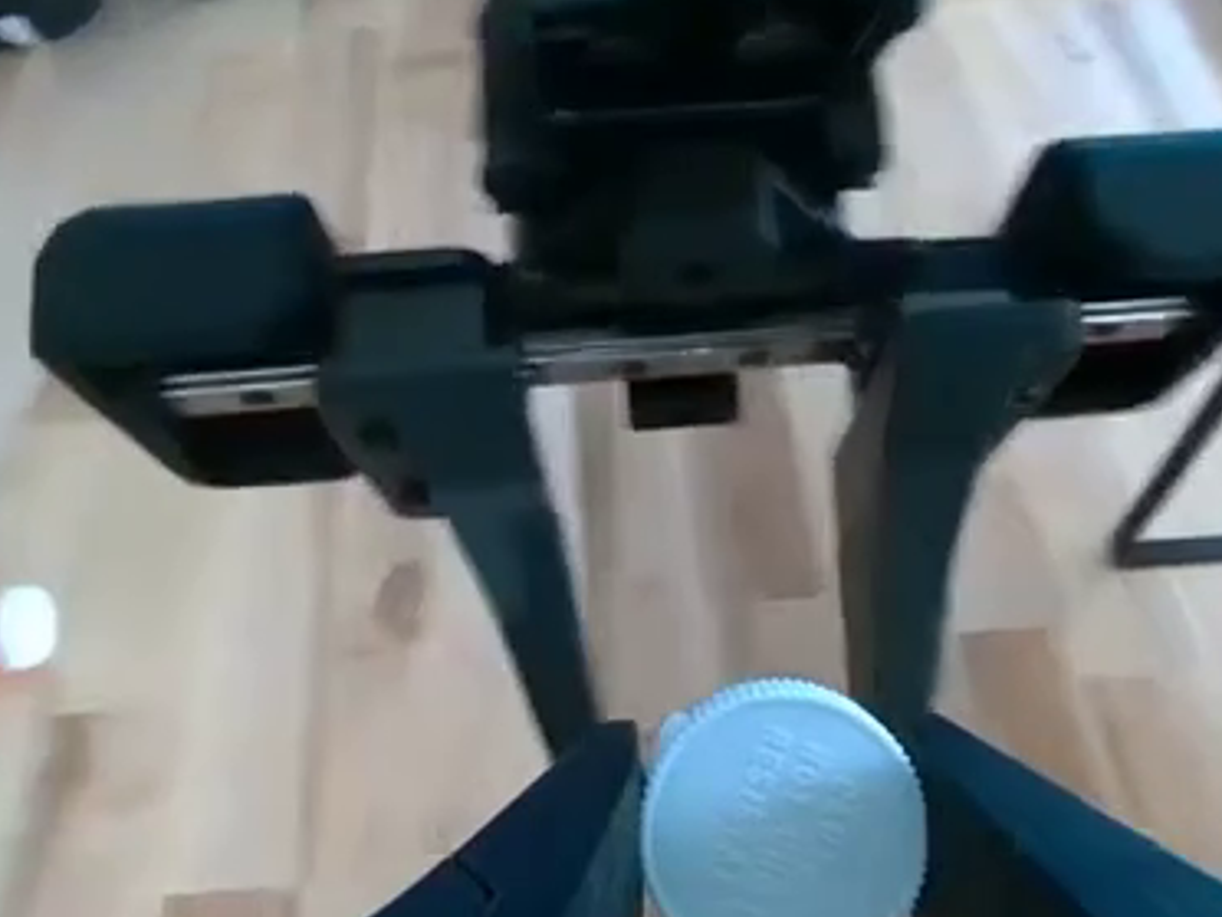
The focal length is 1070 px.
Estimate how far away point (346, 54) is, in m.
0.550
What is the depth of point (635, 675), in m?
0.370
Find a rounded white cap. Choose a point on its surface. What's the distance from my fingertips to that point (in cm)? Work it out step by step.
Where the fingertips would meet: pixel (784, 761), depth ≈ 10.9 cm
Rounded white cap: pixel (21, 622), depth ≈ 35.0 cm
Forward = object depth − fingertip depth = 35.0 − 10.9 = 24.1 cm
Right of the fingertips ≈ -23.0 cm
Down from the fingertips ≈ -0.4 cm
Total distance = √(forward² + right² + down²) = √(24.1² + (-23.0)² + (-0.4)²) = 33.3 cm
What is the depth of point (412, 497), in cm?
17.5
